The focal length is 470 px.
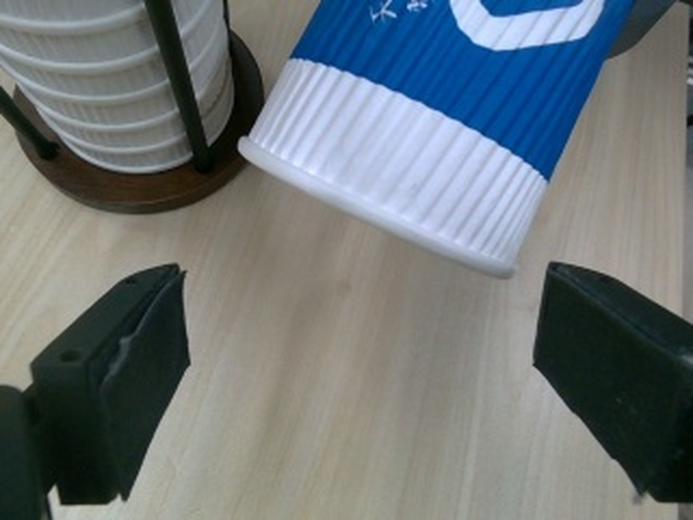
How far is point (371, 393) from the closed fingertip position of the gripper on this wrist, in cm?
8.7

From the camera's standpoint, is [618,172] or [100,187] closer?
[100,187]

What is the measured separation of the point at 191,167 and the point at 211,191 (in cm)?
1.3

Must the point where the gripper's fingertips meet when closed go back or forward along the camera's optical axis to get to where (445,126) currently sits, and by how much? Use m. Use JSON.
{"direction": "back", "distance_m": 0.025}

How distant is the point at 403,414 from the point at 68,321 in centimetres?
13.7

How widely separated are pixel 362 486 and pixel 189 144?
0.14 m

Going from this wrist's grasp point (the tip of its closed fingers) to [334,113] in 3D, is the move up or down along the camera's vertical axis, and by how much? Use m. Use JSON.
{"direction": "up", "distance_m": 0.036}

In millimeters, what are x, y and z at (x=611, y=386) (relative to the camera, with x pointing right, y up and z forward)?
(38, -18, 70)

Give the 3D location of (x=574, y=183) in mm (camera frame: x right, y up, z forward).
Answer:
(112, 38, 237)

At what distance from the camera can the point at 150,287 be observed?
8.2 centimetres

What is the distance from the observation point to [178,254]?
193 millimetres

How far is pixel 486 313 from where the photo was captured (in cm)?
20.6

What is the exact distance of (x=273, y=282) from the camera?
19.6 cm

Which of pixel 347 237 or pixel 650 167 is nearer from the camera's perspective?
pixel 347 237

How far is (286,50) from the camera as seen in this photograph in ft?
0.77

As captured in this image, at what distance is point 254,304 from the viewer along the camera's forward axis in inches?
7.54

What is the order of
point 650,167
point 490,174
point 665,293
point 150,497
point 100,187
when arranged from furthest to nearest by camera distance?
point 650,167
point 665,293
point 100,187
point 150,497
point 490,174

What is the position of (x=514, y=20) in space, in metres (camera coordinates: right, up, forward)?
(0.031, 0.044, 0.088)

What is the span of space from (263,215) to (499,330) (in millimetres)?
113

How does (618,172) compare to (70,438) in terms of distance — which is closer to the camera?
(70,438)

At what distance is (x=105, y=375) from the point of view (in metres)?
0.06

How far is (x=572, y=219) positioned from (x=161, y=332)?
0.21 metres

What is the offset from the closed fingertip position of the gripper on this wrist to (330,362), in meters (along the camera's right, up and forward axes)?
(-0.009, -0.034, 0.075)

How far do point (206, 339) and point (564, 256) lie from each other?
163 mm

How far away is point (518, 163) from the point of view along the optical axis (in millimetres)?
94

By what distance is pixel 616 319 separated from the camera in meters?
0.07

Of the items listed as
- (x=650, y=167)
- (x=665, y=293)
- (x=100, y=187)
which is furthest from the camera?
(x=650, y=167)
